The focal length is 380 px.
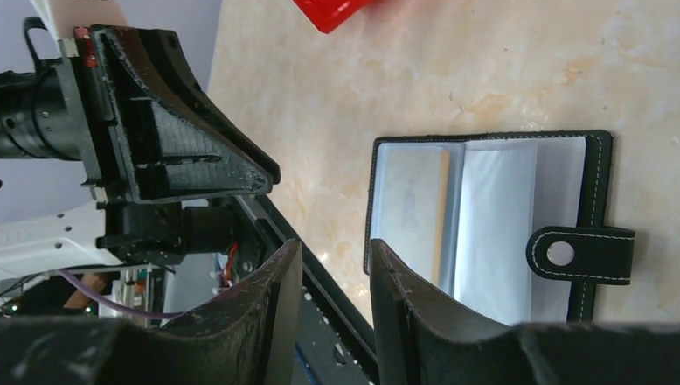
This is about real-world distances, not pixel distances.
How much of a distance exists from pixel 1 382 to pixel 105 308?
1.514 meters

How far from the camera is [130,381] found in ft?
0.113

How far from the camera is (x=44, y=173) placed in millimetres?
646

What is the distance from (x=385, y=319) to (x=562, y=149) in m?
0.131

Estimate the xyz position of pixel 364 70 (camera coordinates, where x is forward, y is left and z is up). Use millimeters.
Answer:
(304, -20, 98)

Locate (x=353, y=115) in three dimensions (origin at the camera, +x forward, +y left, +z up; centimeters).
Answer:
(31.5, -1.1, 6.4)

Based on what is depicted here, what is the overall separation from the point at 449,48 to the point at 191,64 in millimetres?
585

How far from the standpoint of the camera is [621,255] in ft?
0.472

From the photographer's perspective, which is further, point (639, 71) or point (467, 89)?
point (467, 89)

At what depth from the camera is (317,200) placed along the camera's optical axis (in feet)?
1.171

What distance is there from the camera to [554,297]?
165 mm

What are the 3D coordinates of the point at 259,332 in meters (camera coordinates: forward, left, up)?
(0.070, 0.015, -0.026)

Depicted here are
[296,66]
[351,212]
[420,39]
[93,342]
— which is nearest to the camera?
[93,342]

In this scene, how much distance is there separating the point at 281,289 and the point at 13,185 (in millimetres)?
754

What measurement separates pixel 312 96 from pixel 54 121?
21.0 cm

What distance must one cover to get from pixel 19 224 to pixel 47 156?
23.6 cm

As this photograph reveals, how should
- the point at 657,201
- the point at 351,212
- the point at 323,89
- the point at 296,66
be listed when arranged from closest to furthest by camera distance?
the point at 657,201
the point at 351,212
the point at 323,89
the point at 296,66

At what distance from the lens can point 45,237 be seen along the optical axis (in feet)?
1.319

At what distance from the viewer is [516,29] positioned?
199 millimetres

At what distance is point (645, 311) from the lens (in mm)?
150

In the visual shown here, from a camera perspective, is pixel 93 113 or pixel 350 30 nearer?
pixel 93 113

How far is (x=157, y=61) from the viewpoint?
0.762ft

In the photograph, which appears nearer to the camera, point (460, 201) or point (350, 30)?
point (460, 201)
